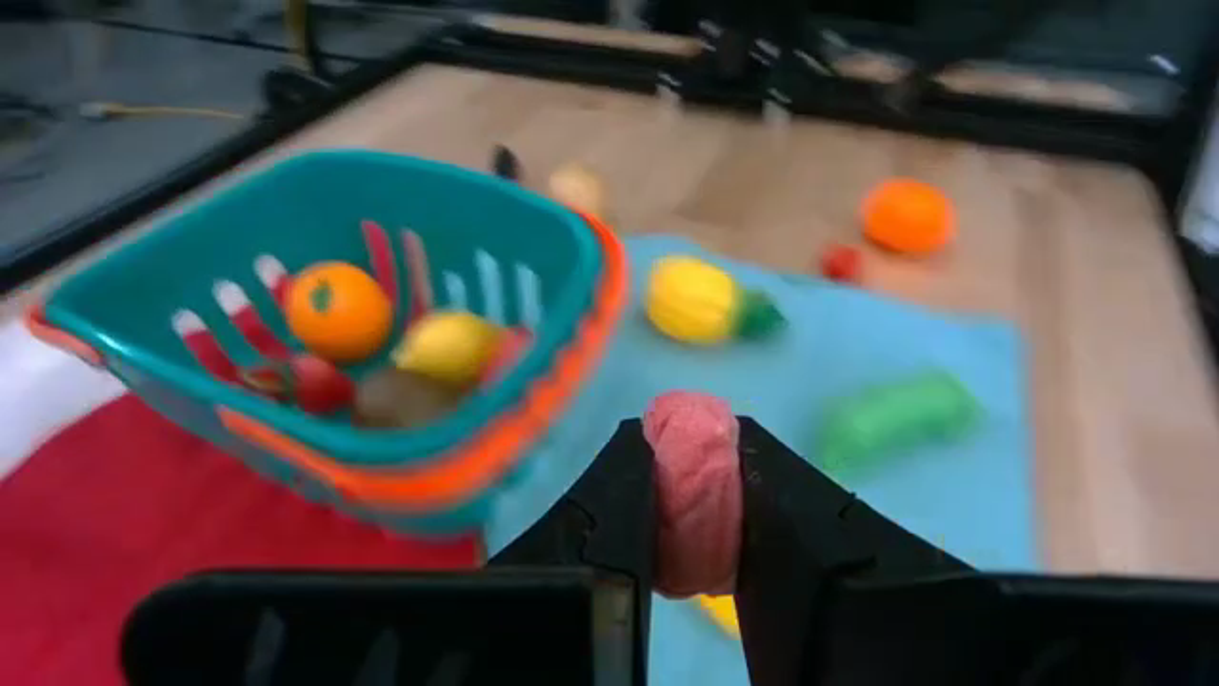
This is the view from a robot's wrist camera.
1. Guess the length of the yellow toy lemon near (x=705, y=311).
About 0.070 m.
